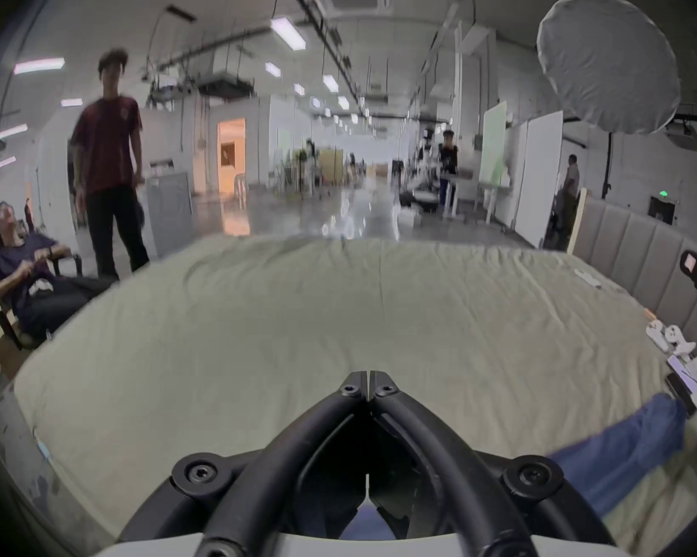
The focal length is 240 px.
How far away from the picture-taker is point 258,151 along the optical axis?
20.197ft

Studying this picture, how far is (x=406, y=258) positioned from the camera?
859 mm

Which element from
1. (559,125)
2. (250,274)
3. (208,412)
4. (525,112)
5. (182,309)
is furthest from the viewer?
(525,112)

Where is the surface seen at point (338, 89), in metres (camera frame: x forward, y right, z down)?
(6.073, -0.417, -5.899)

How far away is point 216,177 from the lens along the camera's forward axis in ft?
20.974

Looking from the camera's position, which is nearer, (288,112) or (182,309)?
(182,309)

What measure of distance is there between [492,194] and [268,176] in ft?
19.192

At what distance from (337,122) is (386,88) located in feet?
6.557

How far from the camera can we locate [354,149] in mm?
6901

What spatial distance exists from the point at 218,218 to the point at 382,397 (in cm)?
451.3

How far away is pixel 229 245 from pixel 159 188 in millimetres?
1687

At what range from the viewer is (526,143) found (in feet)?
8.145

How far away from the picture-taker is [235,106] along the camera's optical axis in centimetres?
554.8

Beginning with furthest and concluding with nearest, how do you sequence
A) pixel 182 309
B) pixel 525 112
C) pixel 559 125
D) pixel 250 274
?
pixel 525 112, pixel 559 125, pixel 250 274, pixel 182 309

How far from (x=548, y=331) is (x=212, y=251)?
3.825 ft

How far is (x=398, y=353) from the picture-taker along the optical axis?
0.430 metres

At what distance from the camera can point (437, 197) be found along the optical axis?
390.1cm

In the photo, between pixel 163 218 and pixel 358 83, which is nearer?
pixel 163 218

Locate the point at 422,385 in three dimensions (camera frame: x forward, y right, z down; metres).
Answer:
(0.361, 0.118, 0.178)

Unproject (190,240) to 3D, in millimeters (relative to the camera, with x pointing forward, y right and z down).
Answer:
(2326, -1773, -406)

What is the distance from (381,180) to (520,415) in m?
7.426

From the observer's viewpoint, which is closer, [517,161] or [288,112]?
[517,161]

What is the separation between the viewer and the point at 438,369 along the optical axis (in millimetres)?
390
